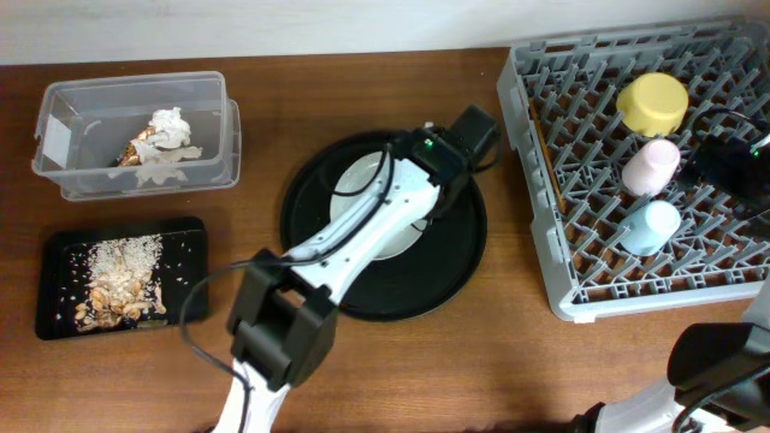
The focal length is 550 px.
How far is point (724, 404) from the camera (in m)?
0.479
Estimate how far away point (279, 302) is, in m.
0.550
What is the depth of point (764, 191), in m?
0.581
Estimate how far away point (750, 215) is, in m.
0.617
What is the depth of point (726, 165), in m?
0.623
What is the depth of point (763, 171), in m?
0.566
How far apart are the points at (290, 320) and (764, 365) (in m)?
0.398
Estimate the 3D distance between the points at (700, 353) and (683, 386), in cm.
3.5
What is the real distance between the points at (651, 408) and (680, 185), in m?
0.272
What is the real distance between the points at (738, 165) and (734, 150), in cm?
1.9
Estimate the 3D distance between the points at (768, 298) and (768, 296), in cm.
0.3
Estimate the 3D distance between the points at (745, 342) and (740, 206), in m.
0.264
